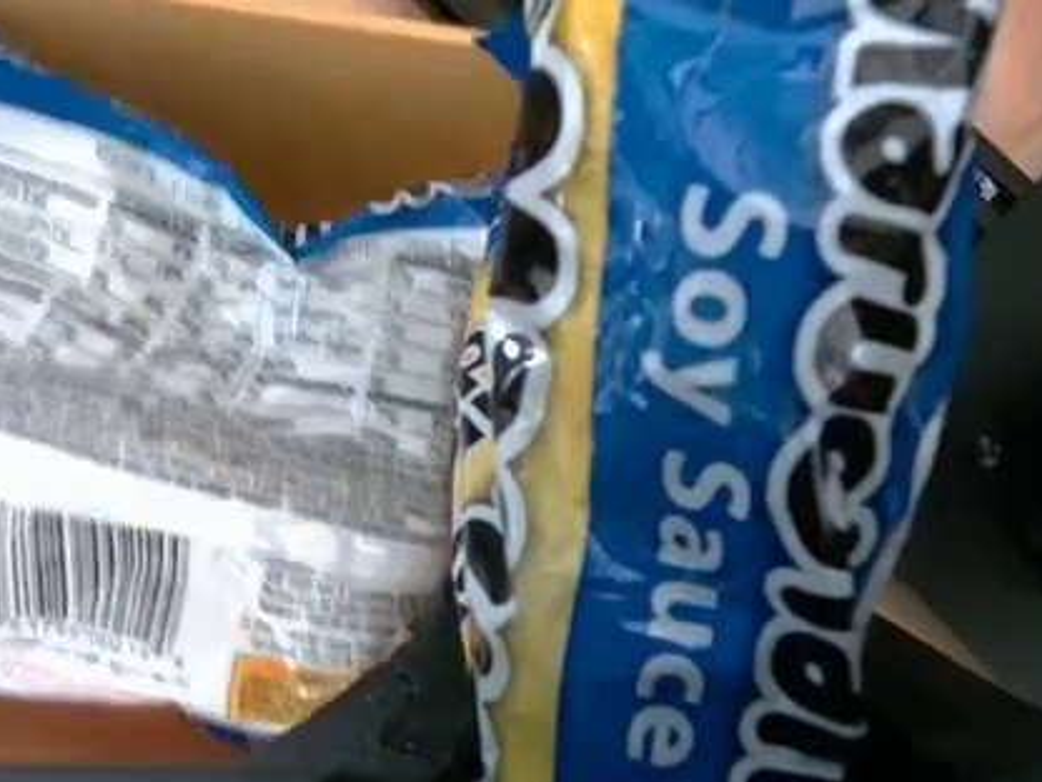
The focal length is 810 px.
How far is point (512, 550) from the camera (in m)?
0.063
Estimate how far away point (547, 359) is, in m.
0.061
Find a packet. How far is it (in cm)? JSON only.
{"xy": [113, 402], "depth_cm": 12.1}
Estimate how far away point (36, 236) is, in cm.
12.3
